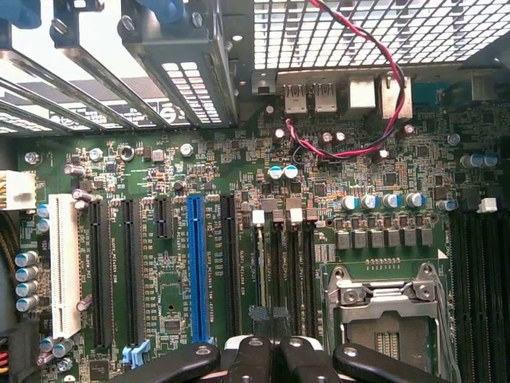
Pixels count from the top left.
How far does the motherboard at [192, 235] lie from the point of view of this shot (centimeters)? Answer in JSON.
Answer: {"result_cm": 19.2}
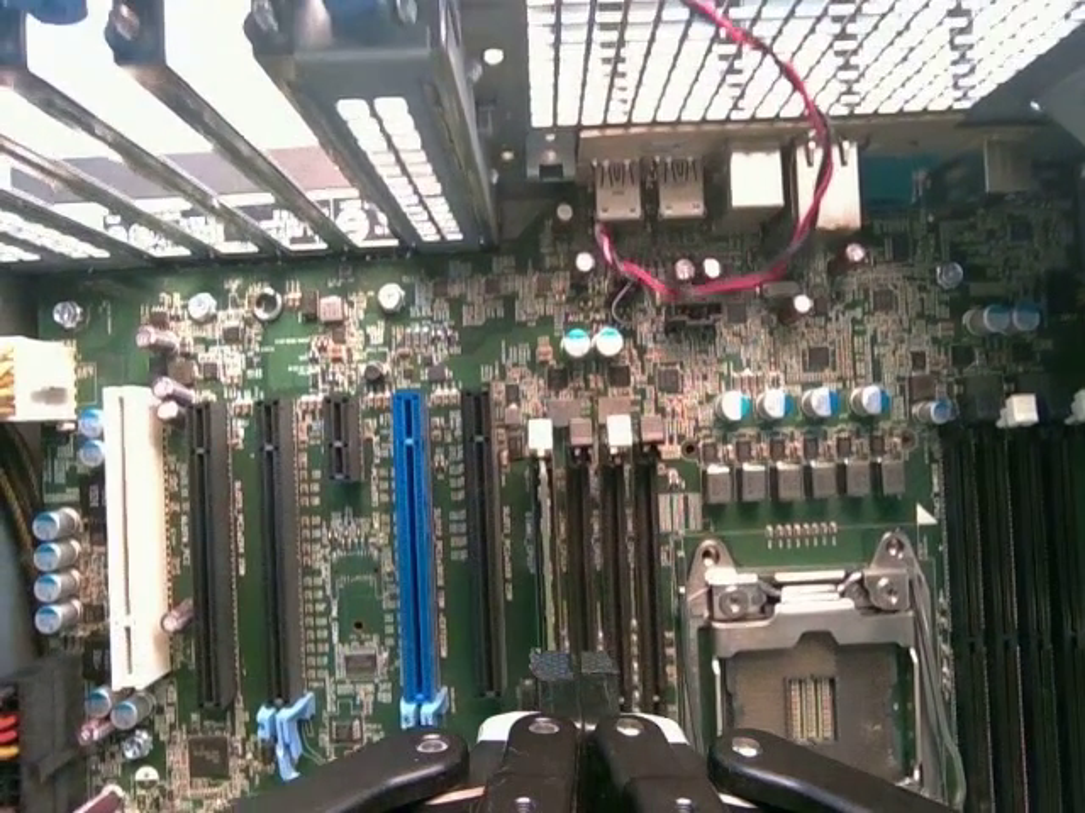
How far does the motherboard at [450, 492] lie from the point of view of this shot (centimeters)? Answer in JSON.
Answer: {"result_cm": 20.4}
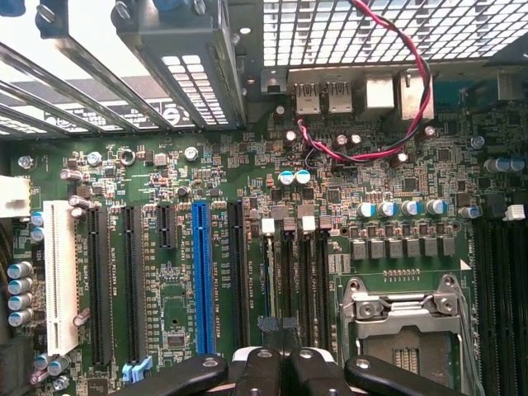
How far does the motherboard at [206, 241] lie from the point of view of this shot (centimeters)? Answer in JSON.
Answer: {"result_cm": 18.6}
